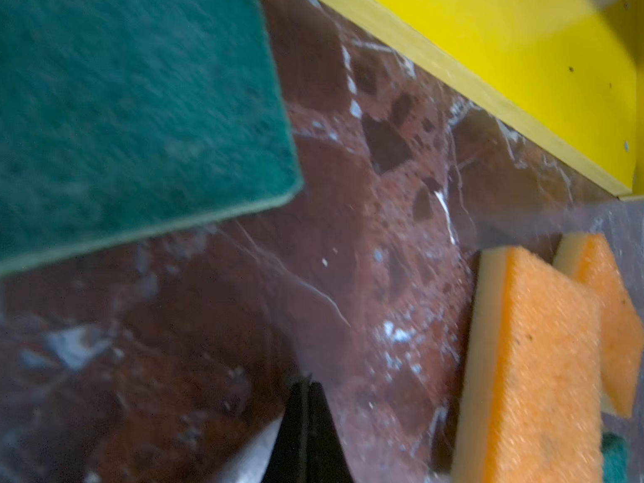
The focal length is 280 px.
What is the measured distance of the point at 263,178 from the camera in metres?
0.079

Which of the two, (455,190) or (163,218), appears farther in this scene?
(455,190)

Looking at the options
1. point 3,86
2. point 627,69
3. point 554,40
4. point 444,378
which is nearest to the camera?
point 3,86

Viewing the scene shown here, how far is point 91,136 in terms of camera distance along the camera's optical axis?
5.8 cm

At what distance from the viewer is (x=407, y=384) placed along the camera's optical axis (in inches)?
5.12

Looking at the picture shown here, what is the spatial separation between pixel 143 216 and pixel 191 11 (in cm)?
5.2

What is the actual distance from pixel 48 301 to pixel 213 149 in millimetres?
55

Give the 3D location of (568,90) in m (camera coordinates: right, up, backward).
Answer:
(0.170, 0.098, -0.203)

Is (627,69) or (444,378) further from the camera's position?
(627,69)

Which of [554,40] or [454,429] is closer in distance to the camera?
[454,429]

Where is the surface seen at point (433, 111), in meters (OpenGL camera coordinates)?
(0.057, 0.063, -0.147)

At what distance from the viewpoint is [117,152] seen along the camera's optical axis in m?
0.061

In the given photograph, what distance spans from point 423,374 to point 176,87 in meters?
0.144

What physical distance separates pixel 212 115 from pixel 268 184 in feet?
0.073

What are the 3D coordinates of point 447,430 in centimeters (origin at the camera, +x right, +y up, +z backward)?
(6.2, -8.7, -14.4)

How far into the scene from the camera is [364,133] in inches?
4.83

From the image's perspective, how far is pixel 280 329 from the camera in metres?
0.099

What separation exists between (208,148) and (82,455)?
8.1 centimetres

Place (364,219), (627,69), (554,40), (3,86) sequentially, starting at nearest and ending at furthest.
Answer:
(3,86) < (364,219) < (554,40) < (627,69)

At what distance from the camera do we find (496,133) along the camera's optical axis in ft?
0.584

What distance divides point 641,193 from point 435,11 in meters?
0.285

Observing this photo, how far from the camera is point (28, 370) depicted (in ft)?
0.212

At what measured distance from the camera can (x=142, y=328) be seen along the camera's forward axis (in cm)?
7.7
